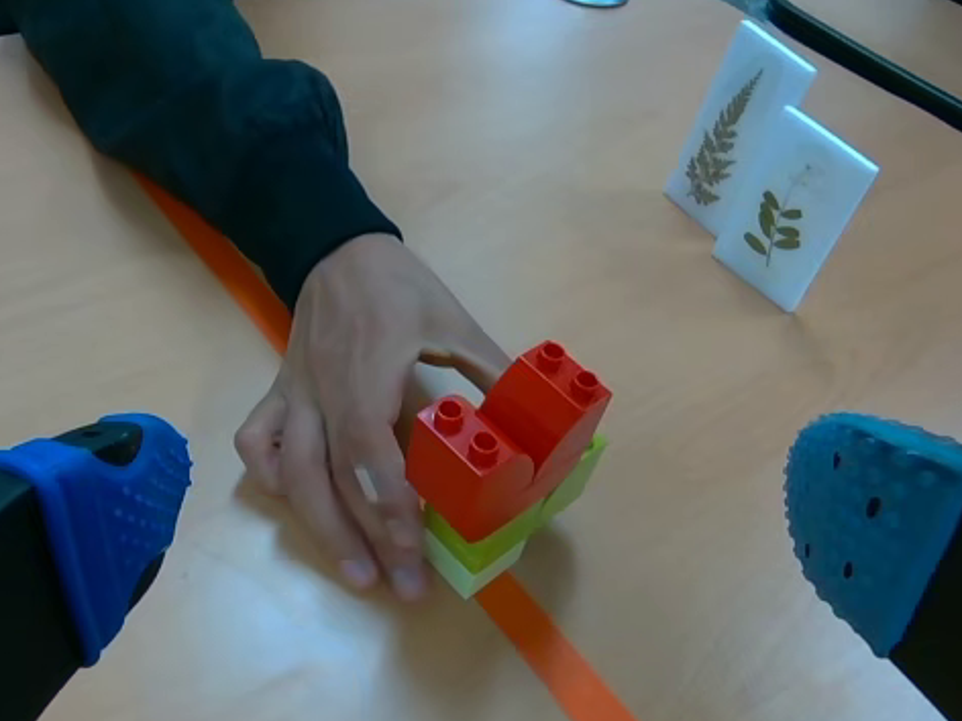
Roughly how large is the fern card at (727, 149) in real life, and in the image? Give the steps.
Actual span ≈ 10.5 cm
Edges: (694, 216), (780, 45)
Span in the image = √((780 - 694)² + (216 - 45)²) = 191 px
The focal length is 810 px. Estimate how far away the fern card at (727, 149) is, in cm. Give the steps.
Depth = focal length × actual span / span in the image = 810 × 10.5 / 191 = 44.5 cm
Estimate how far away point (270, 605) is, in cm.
30.2
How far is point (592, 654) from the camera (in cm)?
30.5
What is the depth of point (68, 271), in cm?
39.6
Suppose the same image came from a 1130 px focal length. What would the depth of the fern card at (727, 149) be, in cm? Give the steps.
Depth = focal length × actual span / span in the image = 1130 × 10.5 / 191 = 62.1 cm
